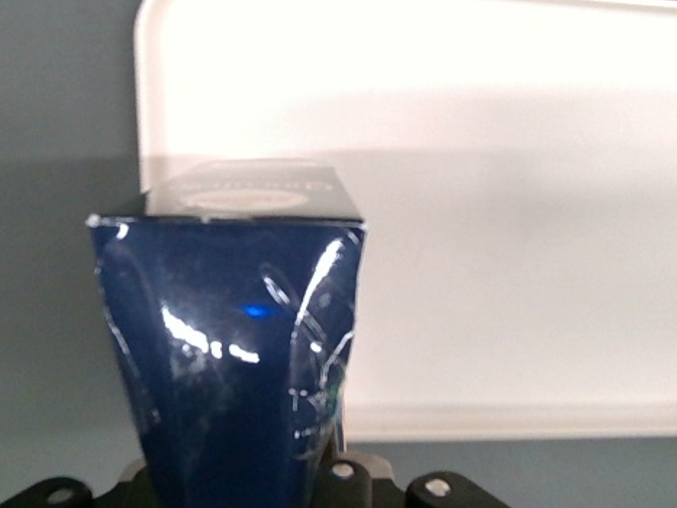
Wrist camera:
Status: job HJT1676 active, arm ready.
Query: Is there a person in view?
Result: No, nobody is visible.
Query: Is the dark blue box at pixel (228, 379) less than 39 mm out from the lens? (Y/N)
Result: N.
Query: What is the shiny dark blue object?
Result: A plastic-wrapped box
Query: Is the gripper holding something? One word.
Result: Yes
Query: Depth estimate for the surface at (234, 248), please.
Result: Roughly 80 mm.
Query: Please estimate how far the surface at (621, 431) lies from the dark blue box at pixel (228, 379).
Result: About 310 mm.
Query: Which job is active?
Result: The active job is HJT1676.
